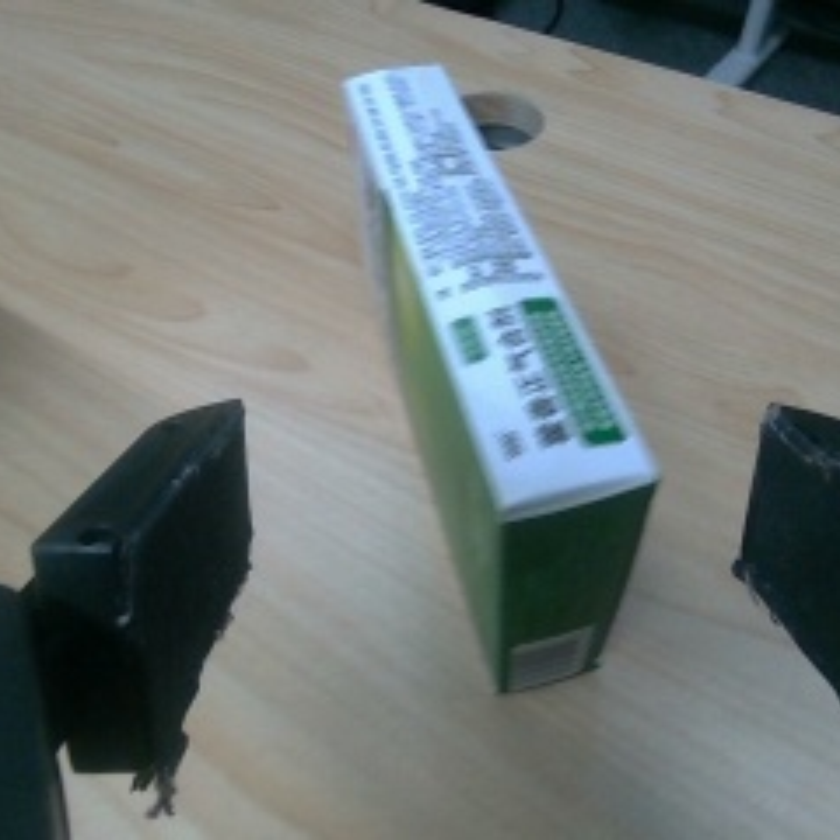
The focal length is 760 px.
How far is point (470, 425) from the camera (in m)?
0.131
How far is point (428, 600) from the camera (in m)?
0.210
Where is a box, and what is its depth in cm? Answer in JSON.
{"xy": [540, 463], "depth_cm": 12.5}
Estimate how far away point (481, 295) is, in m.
0.149
